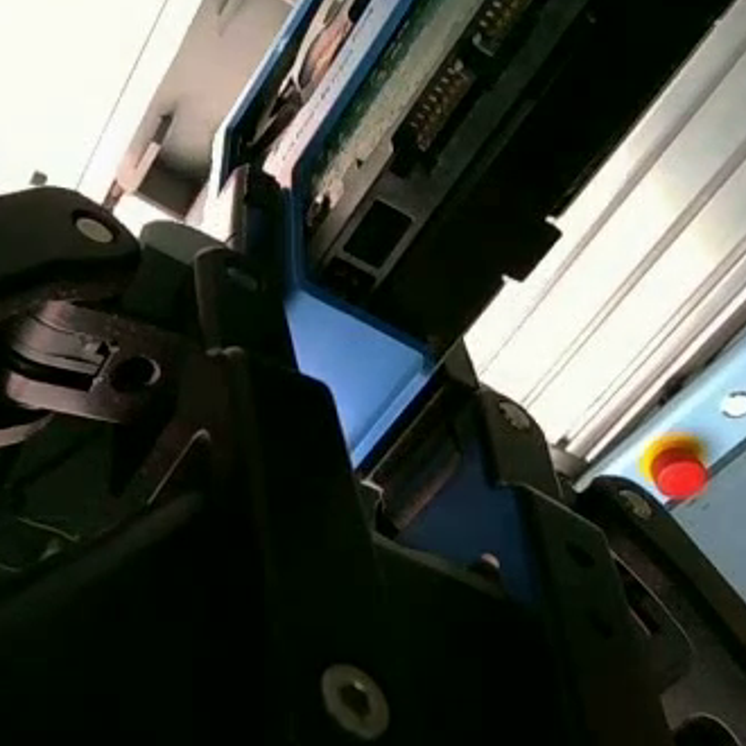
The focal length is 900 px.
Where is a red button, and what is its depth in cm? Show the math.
Pixel: (679, 473)
Endpoints: (652, 473), (708, 473)
Size in the image = 708 - 652 = 56 px
True size ≈ 3.1 cm
Distance from the camera = focal length * true size / size in the image = 900 * 3.1 / 56 = 49.8 cm
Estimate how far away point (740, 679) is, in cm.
10.0
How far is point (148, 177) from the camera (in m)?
0.457
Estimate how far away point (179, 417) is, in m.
0.102
